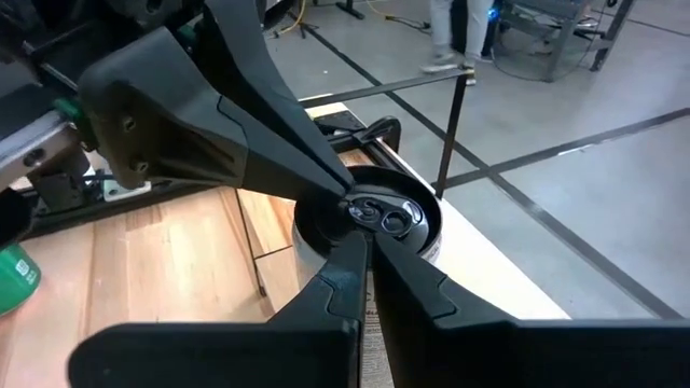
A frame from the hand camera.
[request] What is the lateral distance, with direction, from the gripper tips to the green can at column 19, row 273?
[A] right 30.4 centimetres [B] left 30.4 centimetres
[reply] [B]
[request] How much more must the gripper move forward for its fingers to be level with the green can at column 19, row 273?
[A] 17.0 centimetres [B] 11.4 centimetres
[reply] [A]
